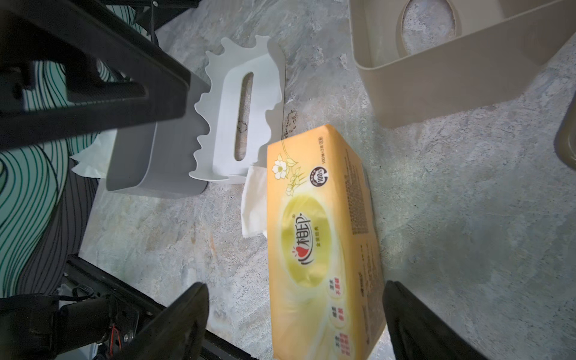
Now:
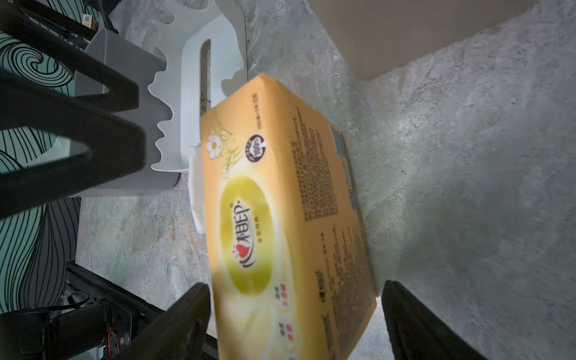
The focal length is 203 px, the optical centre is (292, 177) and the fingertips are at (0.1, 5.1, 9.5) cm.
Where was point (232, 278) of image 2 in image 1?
[290, 272]
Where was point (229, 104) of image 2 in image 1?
[297, 140]
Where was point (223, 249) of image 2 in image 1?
[283, 249]
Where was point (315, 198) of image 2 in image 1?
[357, 218]
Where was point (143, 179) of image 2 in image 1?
[170, 182]
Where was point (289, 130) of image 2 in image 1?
[343, 166]
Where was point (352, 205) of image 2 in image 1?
[374, 228]
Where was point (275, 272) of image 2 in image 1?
[330, 269]
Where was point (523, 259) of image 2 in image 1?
[510, 287]
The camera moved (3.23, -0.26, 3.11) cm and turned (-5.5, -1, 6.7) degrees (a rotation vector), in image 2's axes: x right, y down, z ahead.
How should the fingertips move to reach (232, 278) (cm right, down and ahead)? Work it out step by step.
In image 1: (290, 272)
Lens distortion: small
Corrected for the turn = (290, 272) rotated by (5.5, 1, -6.7) degrees = (303, 249)
Shift in x = 303 − 232 = 71 px
Pixels from centre = 303 − 292 = 11 px
Depth = (focal length × move right − pixels from centre × move ahead) ÷ shift = (203 × 3.23 − 11 × 3.11) ÷ 71 = (655.69 − 34.21) ÷ 71 = 621.48 ÷ 71 = 8.8 cm
Right of the camera ≈ -2.6 cm
Down from the camera ≈ 4.1 cm
Offset = (right, down, depth) − fingertips = (-2.6, 4.1, 8.8) − (0.1, 5.1, 9.5) = (-2.7, -1.0, -0.7) cm
Between the fingers? maybe
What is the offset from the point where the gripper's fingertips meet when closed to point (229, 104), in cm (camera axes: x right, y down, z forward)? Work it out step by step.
In image 1: (297, 140)
Lens distortion: small
Corrected for the turn = (297, 140) rotated by (5.5, 1, -6.7) degrees = (295, 119)
Shift in x = 295 − 229 = 66 px
Pixels from centre = 295 − 292 = 3 px
Depth = (focal length × move right − pixels from centre × move ahead) ÷ shift = (203 × 3.23 − 3 × 3.11) ÷ 66 = (655.69 − 9.33) ÷ 66 = 646.36 ÷ 66 = 9.8 cm
Right of the camera ≈ -3.1 cm
Down from the camera ≈ -3.3 cm
Offset = (right, down, depth) − fingertips = (-3.1, -3.3, 9.8) − (0.1, 5.1, 9.5) = (-3.2, -8.4, 0.3) cm
Between the fingers? no
